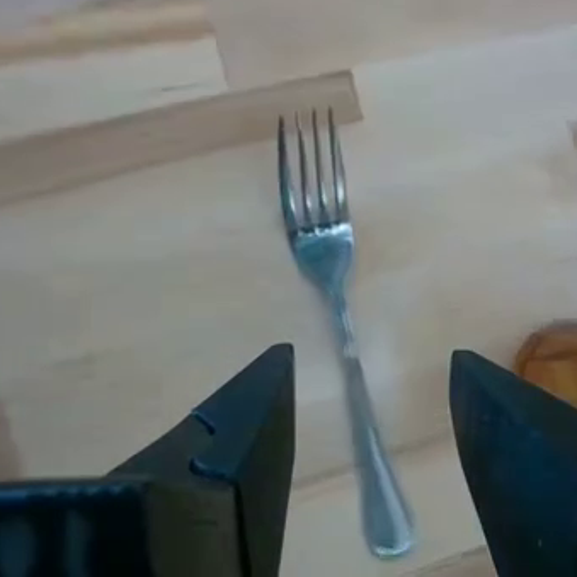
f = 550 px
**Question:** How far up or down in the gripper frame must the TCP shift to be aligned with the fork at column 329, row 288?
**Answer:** Down 0.030 m.

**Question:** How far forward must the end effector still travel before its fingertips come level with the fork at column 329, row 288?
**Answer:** About 0.123 m.

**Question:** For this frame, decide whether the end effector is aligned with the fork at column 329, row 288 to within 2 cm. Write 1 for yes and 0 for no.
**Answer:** 0

